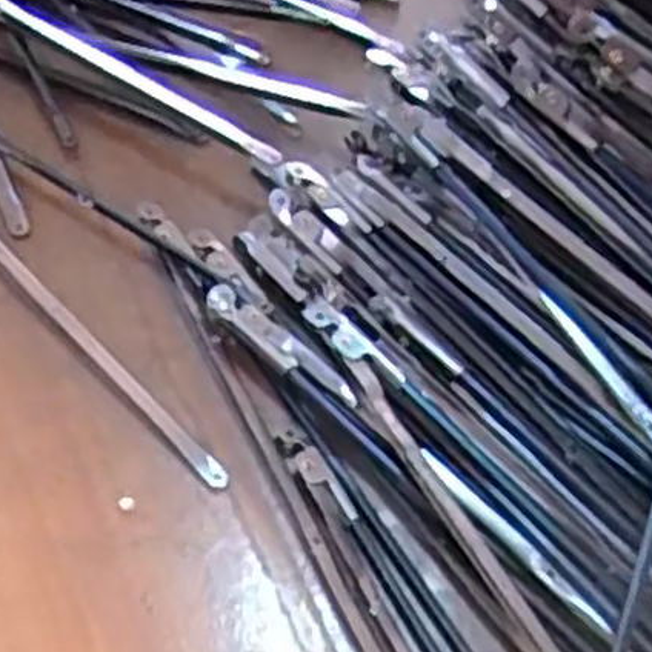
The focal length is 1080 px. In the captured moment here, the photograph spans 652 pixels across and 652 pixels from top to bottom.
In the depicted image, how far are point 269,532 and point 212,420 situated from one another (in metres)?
0.03

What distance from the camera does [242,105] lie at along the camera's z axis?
0.956 feet

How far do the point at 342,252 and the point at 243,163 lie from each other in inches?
1.75

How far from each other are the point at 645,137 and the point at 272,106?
0.334 ft

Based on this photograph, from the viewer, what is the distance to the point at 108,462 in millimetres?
243

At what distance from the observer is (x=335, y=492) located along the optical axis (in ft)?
0.78

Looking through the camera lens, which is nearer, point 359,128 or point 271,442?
point 271,442

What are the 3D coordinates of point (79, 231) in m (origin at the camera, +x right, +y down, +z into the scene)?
(-0.063, -0.024, 0.278)

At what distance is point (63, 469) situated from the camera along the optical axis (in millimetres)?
242

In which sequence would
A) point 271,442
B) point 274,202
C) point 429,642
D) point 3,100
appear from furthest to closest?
point 3,100
point 274,202
point 271,442
point 429,642

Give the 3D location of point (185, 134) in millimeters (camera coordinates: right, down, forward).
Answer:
(-38, -52, 294)

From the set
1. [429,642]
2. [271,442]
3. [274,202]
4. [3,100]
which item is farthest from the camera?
[3,100]

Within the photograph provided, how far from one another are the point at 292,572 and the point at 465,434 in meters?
0.05

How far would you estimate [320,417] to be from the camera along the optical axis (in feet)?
0.80

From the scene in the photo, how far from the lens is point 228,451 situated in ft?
0.80

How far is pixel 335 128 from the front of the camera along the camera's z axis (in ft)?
0.96

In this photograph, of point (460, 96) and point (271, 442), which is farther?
point (460, 96)

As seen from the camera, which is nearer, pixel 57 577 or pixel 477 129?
pixel 57 577

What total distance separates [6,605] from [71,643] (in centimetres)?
1.6

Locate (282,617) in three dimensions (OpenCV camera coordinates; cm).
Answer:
(-0.9, 6.1, 22.5)

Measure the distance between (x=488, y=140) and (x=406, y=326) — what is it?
0.176ft

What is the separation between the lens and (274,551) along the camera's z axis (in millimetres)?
233

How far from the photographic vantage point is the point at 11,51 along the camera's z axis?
30.2 cm
